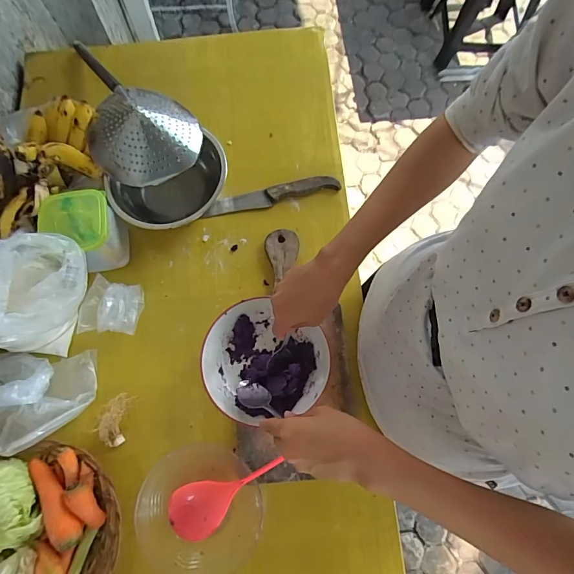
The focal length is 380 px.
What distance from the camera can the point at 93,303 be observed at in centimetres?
58.2

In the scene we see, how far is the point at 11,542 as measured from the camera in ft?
1.528

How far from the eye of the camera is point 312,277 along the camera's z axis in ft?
1.361

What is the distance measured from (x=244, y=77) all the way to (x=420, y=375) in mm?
629

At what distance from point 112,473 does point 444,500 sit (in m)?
0.442

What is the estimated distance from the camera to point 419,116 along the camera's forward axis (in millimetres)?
1625

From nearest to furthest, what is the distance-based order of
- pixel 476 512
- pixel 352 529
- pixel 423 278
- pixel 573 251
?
pixel 573 251
pixel 476 512
pixel 423 278
pixel 352 529

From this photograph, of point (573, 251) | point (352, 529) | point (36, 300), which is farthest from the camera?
point (352, 529)

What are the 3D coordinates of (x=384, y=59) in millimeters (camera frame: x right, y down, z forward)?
(433, -1015, 1705)

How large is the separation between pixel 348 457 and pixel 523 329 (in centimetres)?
18.2

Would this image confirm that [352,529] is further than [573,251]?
Yes

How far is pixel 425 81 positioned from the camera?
1650 millimetres

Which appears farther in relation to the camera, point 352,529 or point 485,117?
point 352,529

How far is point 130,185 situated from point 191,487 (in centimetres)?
45.0

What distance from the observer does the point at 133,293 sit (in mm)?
589

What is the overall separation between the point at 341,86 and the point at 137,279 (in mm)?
1426

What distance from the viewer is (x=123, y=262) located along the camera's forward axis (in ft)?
2.023

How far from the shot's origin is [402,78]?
167.3 centimetres

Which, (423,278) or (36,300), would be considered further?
(36,300)

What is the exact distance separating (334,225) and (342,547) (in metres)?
0.482

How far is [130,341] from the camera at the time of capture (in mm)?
597

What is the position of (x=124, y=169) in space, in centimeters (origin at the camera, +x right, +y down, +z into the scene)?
(-25.1, -18.1, 59.0)

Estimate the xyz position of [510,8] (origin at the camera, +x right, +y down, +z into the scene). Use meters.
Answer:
(0.997, -1.239, 1.704)
